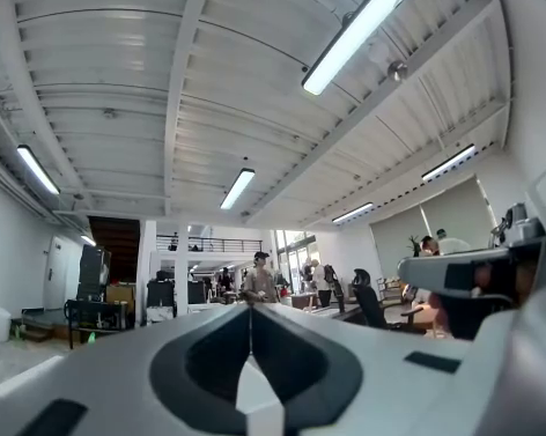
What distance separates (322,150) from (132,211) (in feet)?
11.962

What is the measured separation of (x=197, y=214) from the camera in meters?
3.655

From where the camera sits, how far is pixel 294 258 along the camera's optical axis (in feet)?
18.201

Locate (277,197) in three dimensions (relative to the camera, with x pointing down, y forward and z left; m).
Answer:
(-0.381, 3.170, -0.077)

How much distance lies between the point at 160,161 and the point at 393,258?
5.963 m

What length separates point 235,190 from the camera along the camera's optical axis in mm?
2506

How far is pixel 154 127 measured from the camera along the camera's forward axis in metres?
1.550

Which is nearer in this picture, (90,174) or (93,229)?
(90,174)

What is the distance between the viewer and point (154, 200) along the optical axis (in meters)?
2.962

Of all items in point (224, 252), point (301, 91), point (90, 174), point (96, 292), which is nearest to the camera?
point (301, 91)

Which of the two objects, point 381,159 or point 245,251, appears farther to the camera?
point 245,251

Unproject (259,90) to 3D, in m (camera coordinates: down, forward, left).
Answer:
(-1.234, 1.462, 0.101)

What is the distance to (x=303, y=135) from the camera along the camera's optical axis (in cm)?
211.5

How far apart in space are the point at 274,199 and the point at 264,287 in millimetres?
1588

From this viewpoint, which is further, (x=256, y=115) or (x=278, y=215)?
(x=278, y=215)

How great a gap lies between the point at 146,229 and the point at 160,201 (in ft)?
2.913

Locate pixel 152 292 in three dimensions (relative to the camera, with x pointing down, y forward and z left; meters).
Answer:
(1.489, 2.795, 2.349)

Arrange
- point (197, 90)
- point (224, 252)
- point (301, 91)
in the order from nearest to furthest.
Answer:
1. point (197, 90)
2. point (301, 91)
3. point (224, 252)

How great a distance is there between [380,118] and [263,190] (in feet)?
7.218

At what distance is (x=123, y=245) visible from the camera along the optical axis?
333.2 centimetres

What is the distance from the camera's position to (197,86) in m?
1.274

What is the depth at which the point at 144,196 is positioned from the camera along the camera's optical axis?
2.405 meters

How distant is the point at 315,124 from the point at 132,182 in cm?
287.9
